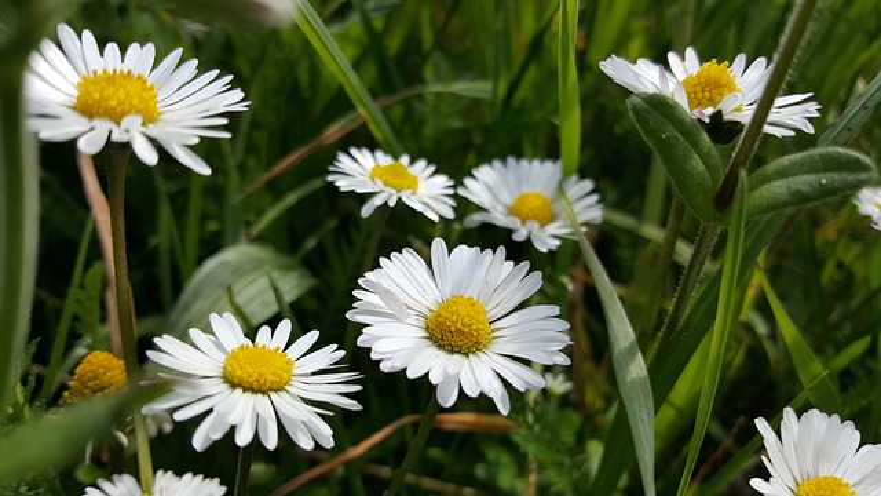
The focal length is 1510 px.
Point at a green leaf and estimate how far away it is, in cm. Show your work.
Pixel: (241, 283)
Edges: (168, 316), (302, 266)
Apparent span = sqrt((302 - 168)**2 + (316 - 266)**2) = 143 px
Real span ~ 1.8 cm
Depth = focal length * real span / apparent span = 1510 * 1.8 / 143 = 19.0 cm
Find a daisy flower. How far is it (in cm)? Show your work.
Pixel: (459, 321)
Edges: (354, 294), (569, 343)
Apparent span = sqrt((569 - 354)**2 + (343 - 294)**2) = 221 px
Real span ~ 2.2 cm
Depth = focal length * real span / apparent span = 1510 * 2.2 / 221 = 15.0 cm
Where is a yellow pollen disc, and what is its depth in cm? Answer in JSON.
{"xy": [117, 95], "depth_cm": 14.8}
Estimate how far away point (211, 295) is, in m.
0.19
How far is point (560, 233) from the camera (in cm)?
19.2
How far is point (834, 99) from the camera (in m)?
0.21
